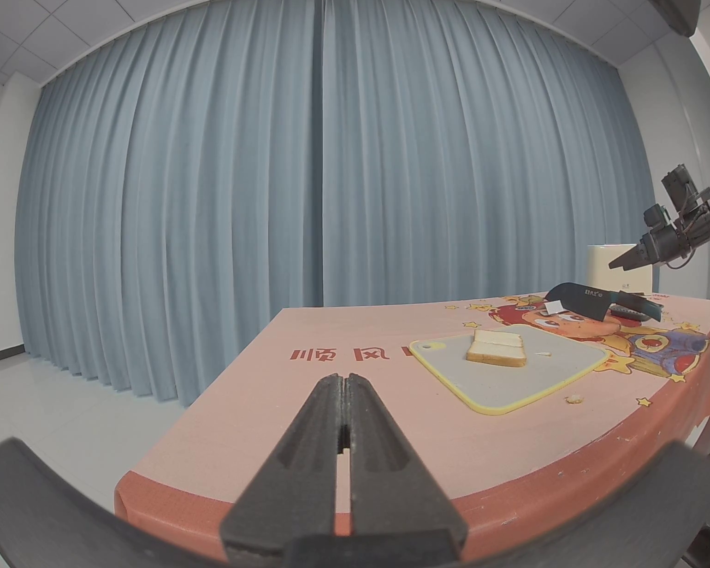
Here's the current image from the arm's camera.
Estimate how far from the lens the spot at (290, 412) is.
=> about 21.9 cm
What is the distance between the spot at (162, 375) and the spot at (423, 264), measured point to point?
=> about 163.7 cm
How much more depth does the spot at (162, 375) have than the spot at (228, 78)?
=> about 18.1 cm
Camera-to-spot at (349, 104) range?
=> about 106.5 cm
Is the spot at (195, 321) out past 48 cm from the camera? Answer yes or no.
=> yes
What is the depth value of the spot at (423, 264)?
=> about 119.2 cm
What's the distance from my viewpoint to the spot at (499, 204)?
=> about 119.5 cm
how far the spot at (290, 412) from the spot at (228, 78)
=> about 164.9 cm
